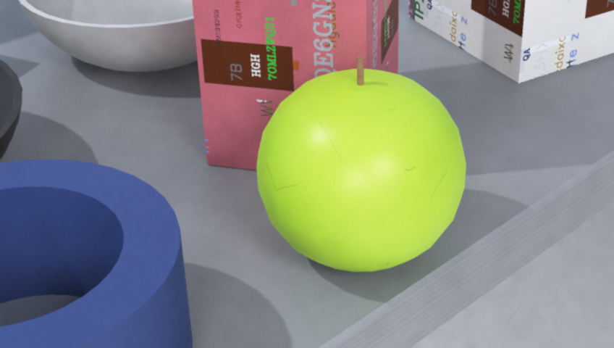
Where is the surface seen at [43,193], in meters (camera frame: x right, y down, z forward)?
(-0.092, 0.007, 0.378)

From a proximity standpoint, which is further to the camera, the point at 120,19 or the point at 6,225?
the point at 120,19

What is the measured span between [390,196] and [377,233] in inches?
0.55

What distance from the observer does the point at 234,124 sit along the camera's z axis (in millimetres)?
462

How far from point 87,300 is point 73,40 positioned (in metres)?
0.225

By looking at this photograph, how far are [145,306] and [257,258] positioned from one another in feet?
0.332

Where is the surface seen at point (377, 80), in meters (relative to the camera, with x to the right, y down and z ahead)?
(0.025, -0.033, 0.387)

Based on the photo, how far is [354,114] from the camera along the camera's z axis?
37.2 centimetres

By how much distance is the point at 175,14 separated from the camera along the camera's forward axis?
1.989 feet

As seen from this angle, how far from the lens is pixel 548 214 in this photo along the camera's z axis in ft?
1.486

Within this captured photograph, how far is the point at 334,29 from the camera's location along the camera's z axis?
1.397 feet

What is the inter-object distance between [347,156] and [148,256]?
76mm

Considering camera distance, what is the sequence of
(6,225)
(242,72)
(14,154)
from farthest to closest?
1. (14,154)
2. (242,72)
3. (6,225)

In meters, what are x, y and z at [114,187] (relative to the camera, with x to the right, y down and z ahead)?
(-0.067, 0.005, 0.375)

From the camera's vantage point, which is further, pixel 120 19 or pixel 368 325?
pixel 120 19

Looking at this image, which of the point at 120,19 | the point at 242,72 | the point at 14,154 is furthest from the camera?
the point at 120,19

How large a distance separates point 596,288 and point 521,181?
1.012m

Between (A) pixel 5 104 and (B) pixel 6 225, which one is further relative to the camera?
(A) pixel 5 104

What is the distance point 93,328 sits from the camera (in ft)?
1.022

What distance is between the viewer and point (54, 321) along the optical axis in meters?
0.315

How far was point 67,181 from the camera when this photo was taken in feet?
1.244

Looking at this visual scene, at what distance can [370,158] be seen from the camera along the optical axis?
0.365m

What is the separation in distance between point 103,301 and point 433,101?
0.463 ft
